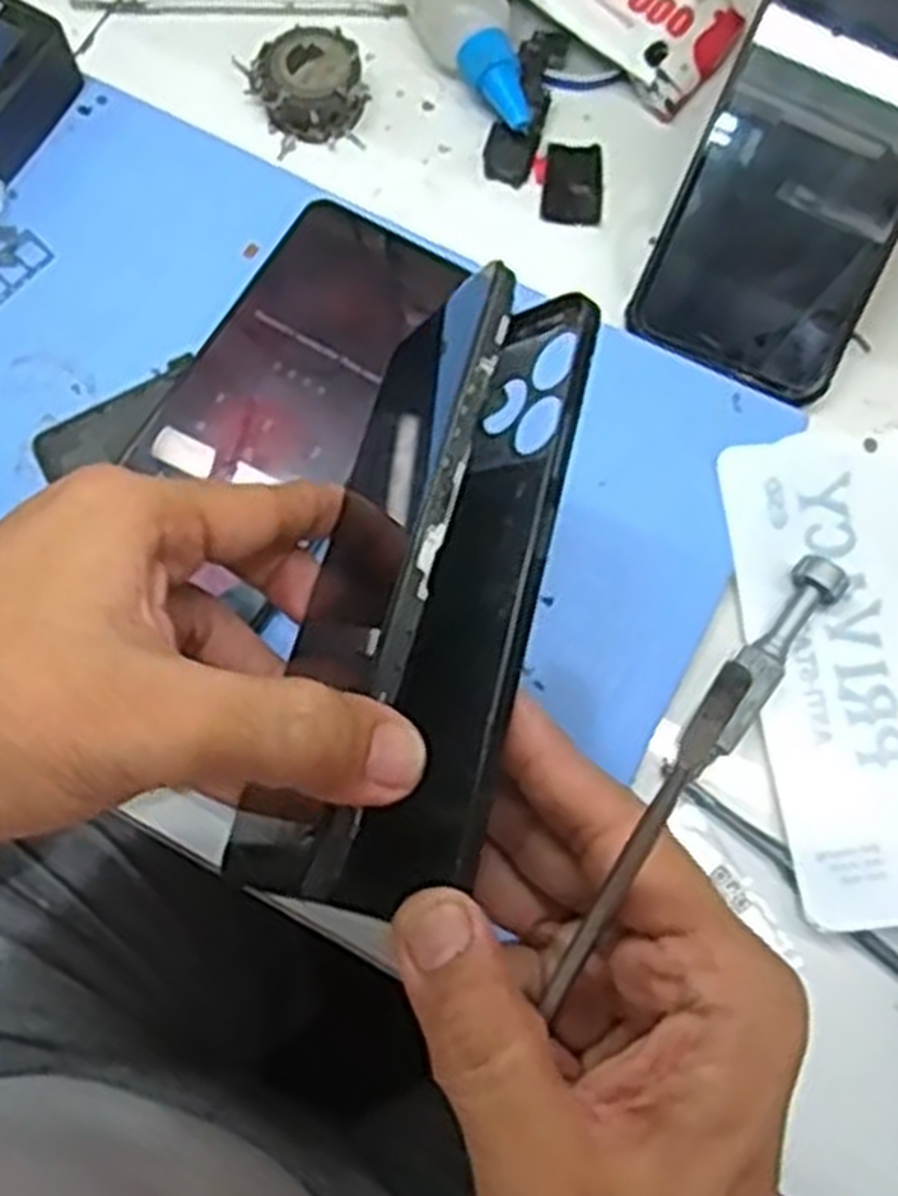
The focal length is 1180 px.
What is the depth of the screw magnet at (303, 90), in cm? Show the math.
Endpoints: (290, 28), (348, 137)
Actual size ≈ 4.9 cm
Apparent size = √((348 − 290)² + (137 − 28)²) = 123 px
Depth = focal length × actual size ÷ apparent size = 1180 × 4.9 ÷ 123 = 47.0 cm
